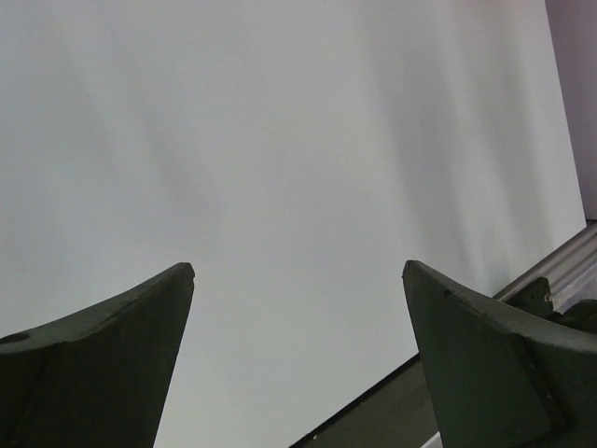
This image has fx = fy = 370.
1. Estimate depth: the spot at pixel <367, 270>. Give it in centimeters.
46.6 cm
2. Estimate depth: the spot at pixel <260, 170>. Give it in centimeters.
39.6 cm
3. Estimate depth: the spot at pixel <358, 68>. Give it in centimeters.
44.5 cm
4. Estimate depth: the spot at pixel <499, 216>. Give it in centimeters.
57.4 cm
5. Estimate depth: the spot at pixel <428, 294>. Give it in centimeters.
12.2 cm
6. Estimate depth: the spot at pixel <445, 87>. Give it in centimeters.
51.0 cm
